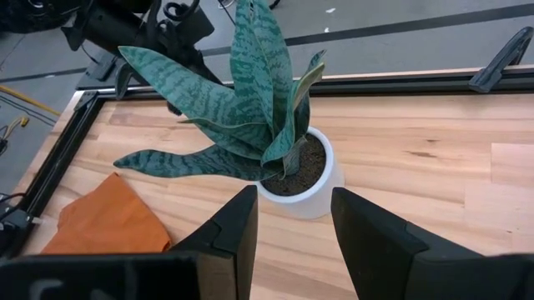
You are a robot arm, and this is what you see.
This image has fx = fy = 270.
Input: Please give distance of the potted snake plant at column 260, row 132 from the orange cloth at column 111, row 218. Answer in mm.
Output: 387 millimetres
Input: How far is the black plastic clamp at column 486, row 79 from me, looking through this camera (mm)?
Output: 298 millimetres
